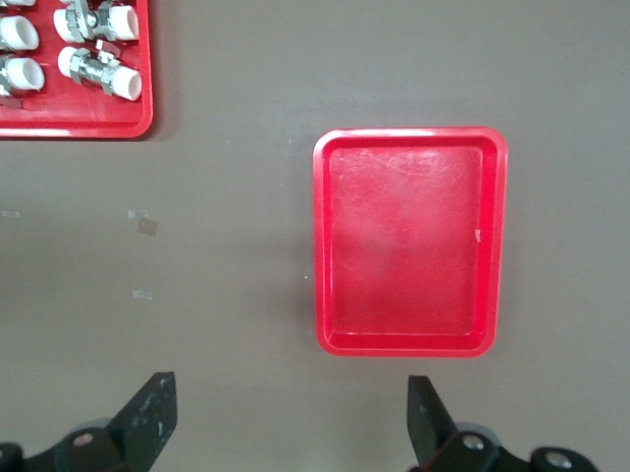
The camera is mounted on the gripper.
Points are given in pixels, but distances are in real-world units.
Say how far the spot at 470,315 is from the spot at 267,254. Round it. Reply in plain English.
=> 32 centimetres or so.
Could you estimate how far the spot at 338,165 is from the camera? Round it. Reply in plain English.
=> It's roughly 57 centimetres from the lens.
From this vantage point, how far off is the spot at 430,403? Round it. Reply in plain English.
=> The spot at 430,403 sits about 12 centimetres away.
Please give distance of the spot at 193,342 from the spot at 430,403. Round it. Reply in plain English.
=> Close to 58 centimetres.
